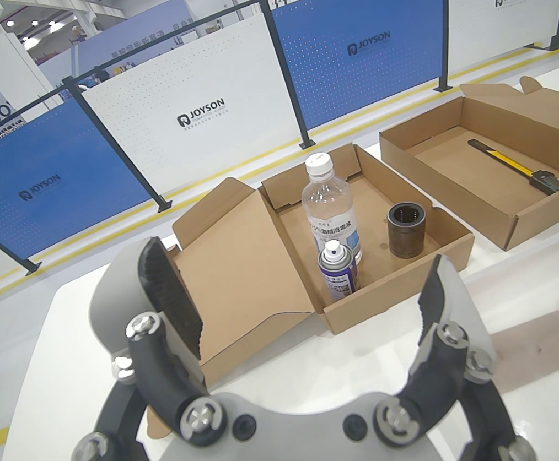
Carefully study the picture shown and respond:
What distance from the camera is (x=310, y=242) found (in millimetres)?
470

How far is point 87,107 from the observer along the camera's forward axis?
201.4 cm

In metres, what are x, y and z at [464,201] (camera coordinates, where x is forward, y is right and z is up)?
(0.370, 0.274, 0.044)

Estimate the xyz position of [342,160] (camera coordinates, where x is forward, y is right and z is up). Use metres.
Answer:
(0.538, 0.130, 0.144)

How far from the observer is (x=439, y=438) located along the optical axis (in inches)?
9.03

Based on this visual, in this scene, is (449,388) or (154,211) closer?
(449,388)

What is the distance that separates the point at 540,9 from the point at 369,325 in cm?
364.5

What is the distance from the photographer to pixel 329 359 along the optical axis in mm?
322

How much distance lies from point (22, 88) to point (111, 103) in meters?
1.268

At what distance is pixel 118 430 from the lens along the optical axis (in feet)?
0.225

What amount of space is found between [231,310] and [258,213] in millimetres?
180

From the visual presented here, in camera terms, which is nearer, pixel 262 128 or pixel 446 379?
pixel 446 379

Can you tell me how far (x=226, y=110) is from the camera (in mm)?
2243

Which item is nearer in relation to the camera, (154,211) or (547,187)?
(547,187)

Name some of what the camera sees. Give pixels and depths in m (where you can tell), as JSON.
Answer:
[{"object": "clear bottle", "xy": [329, 204]}, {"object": "blue spray can", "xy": [338, 270], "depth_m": 0.299}, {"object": "black cylinder", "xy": [406, 229], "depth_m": 0.341}]

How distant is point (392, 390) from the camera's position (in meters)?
0.274

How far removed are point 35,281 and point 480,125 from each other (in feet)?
10.966

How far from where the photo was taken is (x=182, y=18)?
245.4cm
